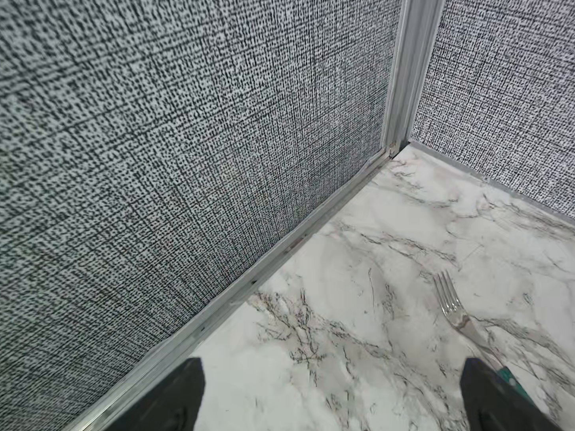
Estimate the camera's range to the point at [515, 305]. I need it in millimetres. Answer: 258 millimetres.
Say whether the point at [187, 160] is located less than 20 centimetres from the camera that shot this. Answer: No.
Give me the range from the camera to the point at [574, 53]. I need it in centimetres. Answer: 27.2 centimetres.
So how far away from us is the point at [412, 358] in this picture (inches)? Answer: 9.7 inches.
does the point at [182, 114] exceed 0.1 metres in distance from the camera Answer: Yes.
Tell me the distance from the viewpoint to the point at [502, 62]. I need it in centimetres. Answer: 33.0 centimetres.
